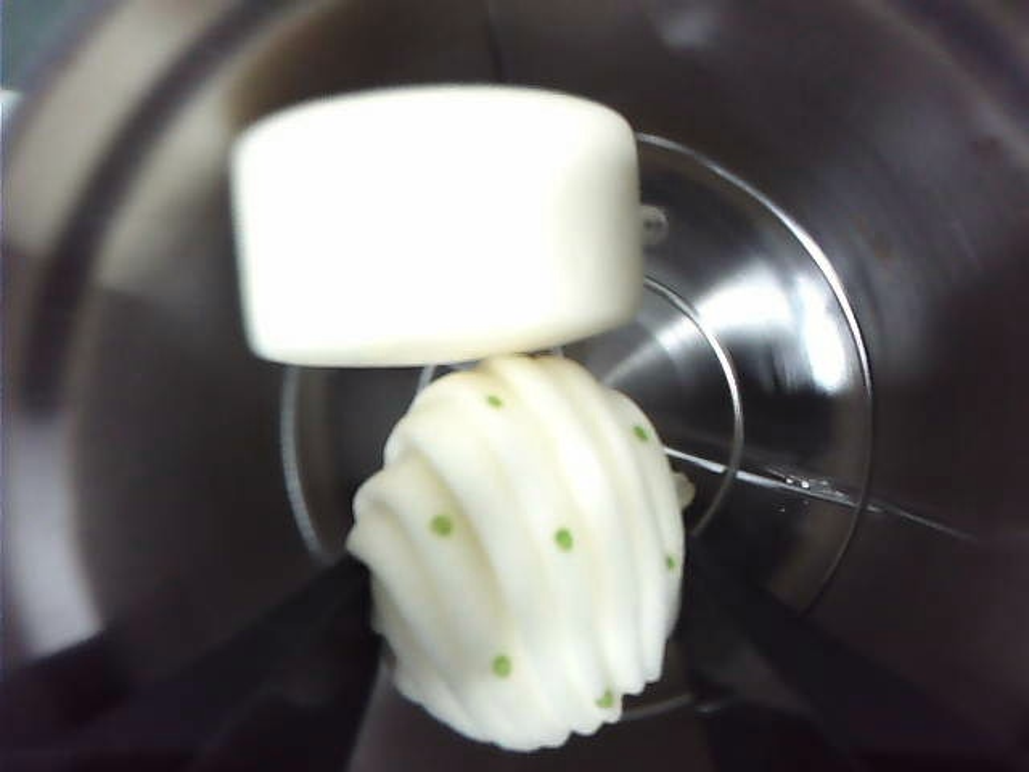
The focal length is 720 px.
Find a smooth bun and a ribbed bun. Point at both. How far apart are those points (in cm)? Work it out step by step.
Smooth bun: at (436, 217), depth ≈ 9.3 cm
Ribbed bun: at (529, 563), depth ≈ 9.3 cm
Offset across the image ≈ 4.6 cm
Depth offset = 9.3 - 9.3 = 0.0 cm
Total distance = sqrt(offset across the image^2 + depth offset^2) = sqrt(4.6^2 + 0.0^2) = 4.6 cm
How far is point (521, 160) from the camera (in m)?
0.095
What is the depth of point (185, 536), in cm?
12.0
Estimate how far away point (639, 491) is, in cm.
9.9
